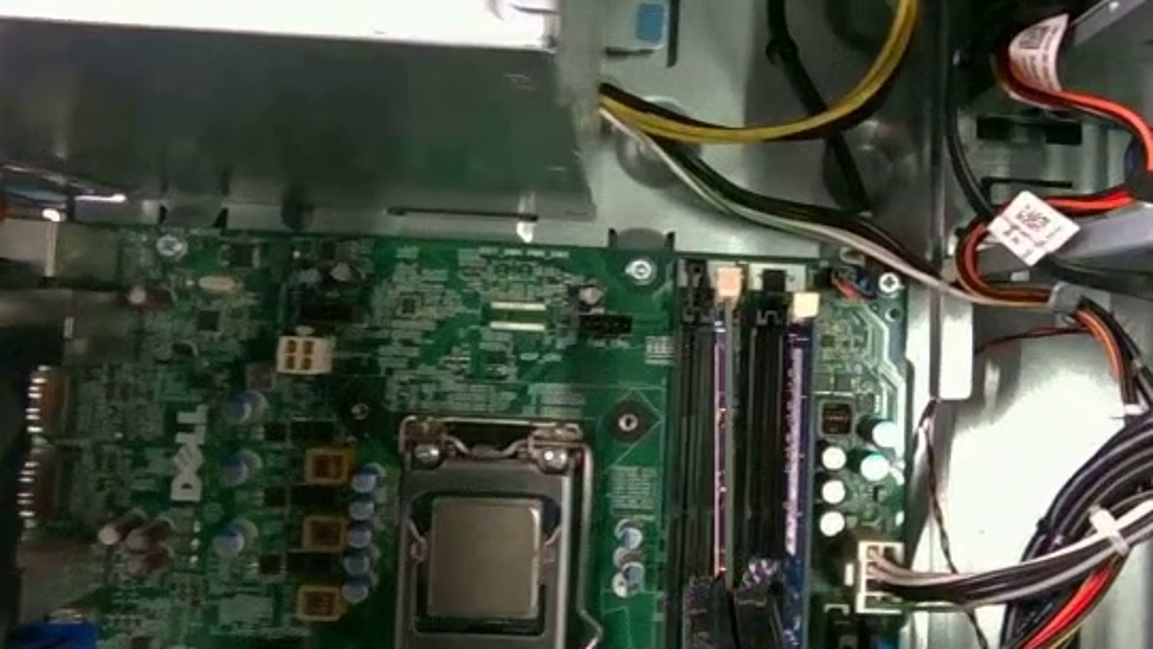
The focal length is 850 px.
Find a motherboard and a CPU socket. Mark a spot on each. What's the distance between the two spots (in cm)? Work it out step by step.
Motherboard: at (379, 475), depth ≈ 23.2 cm
CPU socket: at (494, 490), depth ≈ 23.1 cm
Offset in the image plane ≈ 3.2 cm
Depth offset = 23.2 − 23.1 = 0.1 cm
Total distance = √(offset in the image plane² + depth offset²) = √(3.2² + 0.1²) = 3.2 cm
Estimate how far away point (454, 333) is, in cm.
23.9
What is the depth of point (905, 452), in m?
0.253
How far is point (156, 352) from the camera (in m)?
0.234
